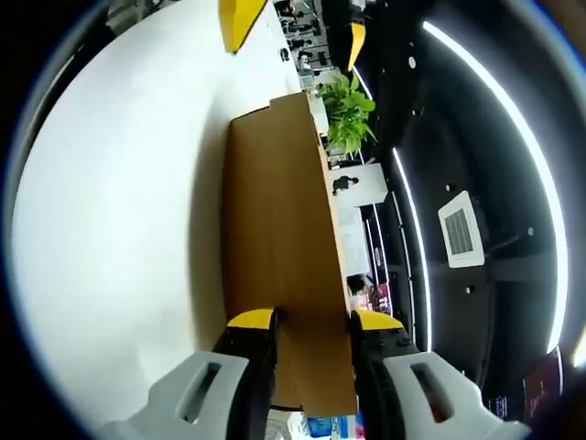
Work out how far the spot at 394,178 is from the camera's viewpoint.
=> 430.0cm
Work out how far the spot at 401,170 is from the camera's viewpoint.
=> 378.1cm
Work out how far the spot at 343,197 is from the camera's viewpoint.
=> 518.2cm
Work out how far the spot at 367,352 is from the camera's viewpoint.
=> 6.5cm
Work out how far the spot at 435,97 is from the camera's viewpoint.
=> 193.7cm
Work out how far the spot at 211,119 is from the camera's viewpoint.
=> 15.2cm
